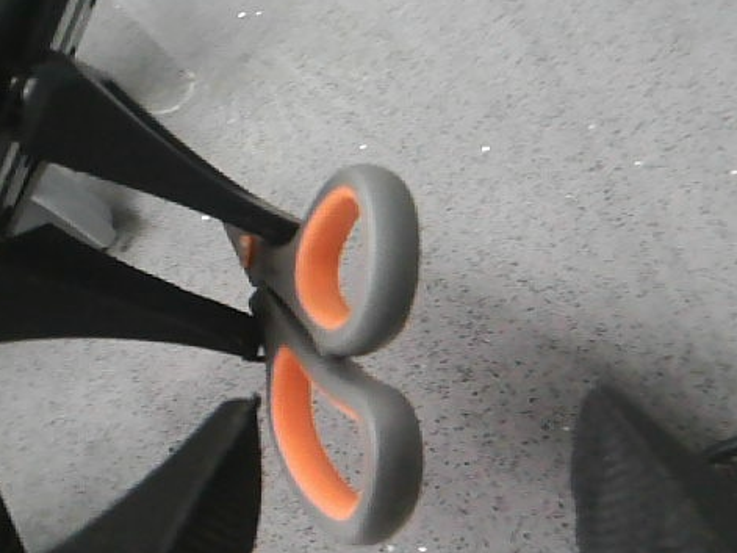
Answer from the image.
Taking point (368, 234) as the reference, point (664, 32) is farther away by 31.7 centimeters.
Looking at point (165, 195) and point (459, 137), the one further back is point (459, 137).
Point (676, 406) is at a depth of 34.3 centimeters.
